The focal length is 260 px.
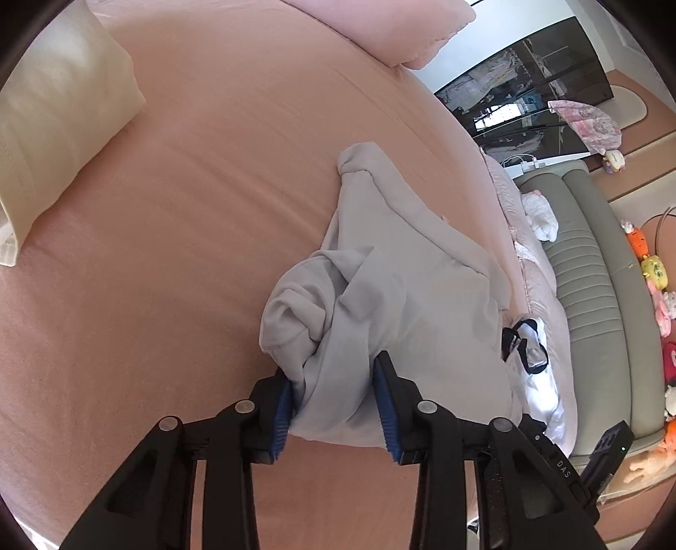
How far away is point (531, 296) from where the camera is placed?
635 mm

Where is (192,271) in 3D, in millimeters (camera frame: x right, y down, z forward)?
(-68, -8, 111)

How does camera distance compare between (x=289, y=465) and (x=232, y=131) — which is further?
(x=232, y=131)

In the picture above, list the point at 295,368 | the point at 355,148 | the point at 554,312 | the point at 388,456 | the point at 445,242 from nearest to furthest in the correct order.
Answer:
the point at 295,368 → the point at 388,456 → the point at 355,148 → the point at 445,242 → the point at 554,312

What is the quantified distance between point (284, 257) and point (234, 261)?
3.1cm

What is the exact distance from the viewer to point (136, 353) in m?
0.084

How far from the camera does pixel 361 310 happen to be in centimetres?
11.4

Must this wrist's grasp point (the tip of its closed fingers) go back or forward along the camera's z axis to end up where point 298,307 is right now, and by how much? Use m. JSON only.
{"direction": "back", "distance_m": 0.028}

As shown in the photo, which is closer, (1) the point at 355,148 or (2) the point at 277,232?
(2) the point at 277,232

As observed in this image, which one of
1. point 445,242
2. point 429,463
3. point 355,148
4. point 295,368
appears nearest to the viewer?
point 429,463

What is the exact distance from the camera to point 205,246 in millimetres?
119

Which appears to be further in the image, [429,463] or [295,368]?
[295,368]

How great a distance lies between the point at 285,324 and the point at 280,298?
0.036 feet

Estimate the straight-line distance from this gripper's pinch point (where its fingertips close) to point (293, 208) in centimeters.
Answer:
9.8

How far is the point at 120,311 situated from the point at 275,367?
0.262 feet

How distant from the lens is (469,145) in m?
0.838

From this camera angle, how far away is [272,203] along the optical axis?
155 millimetres

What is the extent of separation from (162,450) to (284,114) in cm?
24.7

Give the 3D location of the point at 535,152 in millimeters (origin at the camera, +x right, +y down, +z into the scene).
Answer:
(1788, -1213, 1553)

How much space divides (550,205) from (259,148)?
57.95 inches

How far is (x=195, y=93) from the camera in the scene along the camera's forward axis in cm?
13.9

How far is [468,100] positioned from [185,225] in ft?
7.210

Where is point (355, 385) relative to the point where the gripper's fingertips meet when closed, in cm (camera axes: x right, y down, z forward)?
(0.9, 0.5, -2.7)

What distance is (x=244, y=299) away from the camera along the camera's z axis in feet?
0.409

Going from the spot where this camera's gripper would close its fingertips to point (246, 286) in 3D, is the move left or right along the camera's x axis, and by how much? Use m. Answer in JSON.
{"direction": "left", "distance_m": 0.044}

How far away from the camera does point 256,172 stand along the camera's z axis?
0.154m

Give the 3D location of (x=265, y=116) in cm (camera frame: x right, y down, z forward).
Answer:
(-5.7, -14.3, 17.7)
